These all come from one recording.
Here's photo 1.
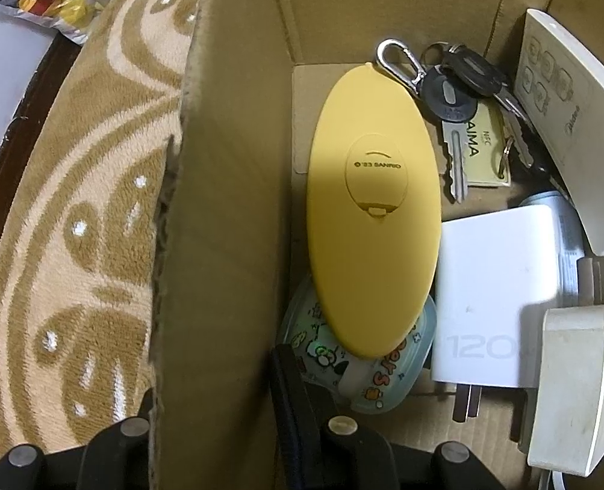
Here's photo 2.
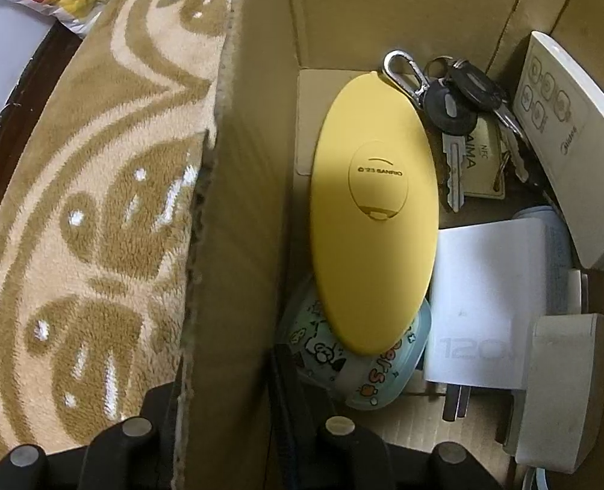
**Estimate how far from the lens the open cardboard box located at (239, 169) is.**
8.3 cm

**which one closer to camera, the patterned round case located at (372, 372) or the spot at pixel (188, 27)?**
the patterned round case located at (372, 372)

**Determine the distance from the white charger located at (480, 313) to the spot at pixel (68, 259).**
22.2 cm

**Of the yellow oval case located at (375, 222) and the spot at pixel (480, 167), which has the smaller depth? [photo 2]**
the yellow oval case located at (375, 222)

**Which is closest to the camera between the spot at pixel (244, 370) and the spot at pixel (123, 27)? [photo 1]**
the spot at pixel (244, 370)

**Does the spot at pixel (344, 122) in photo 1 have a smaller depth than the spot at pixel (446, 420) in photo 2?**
no

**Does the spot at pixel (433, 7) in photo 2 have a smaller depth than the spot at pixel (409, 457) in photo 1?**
no

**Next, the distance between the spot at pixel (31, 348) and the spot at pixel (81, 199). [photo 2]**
10.4 cm

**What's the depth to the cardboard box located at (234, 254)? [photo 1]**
9.1 cm

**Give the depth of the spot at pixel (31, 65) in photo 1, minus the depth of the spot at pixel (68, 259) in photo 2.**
59.0 cm

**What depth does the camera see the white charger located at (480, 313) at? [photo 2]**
12.4 cm

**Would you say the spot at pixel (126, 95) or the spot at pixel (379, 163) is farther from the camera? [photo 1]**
the spot at pixel (126, 95)

